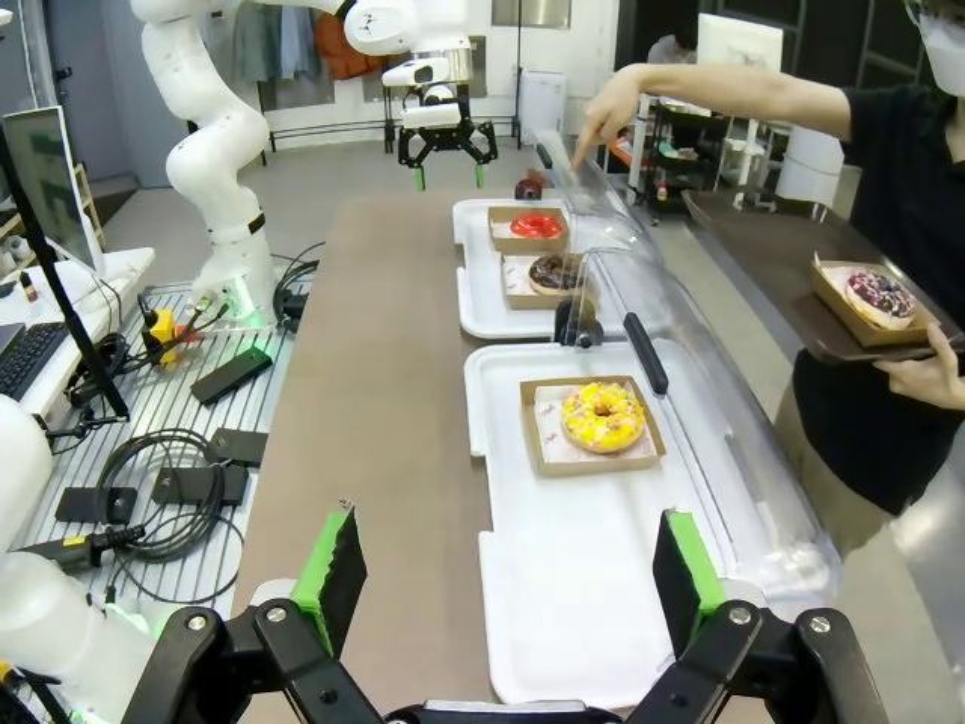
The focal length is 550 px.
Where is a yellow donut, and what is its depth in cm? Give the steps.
Position in the image: (605, 421)
Opposite edges: (563, 418), (644, 418)
Apparent size = 644 − 563 = 81 px
Physical size ≈ 9.3 cm
Distance from the camera = focal length × physical size ÷ apparent size = 550 × 9.3 ÷ 81 = 63.1 cm
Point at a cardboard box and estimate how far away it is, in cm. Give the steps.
Position in the image: (649, 451)
Opposite edges: (526, 430), (654, 419)
Apparent size = √((654 − 526)² + (430 − 419)²) = 128 px
Physical size ≈ 14.8 cm
Distance from the camera = focal length × physical size ÷ apparent size = 550 × 14.8 ÷ 128 = 63.6 cm
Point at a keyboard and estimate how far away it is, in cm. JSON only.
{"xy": [24, 347], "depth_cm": 83.1}
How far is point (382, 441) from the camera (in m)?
0.616
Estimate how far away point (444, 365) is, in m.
0.716
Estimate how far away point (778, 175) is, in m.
3.219
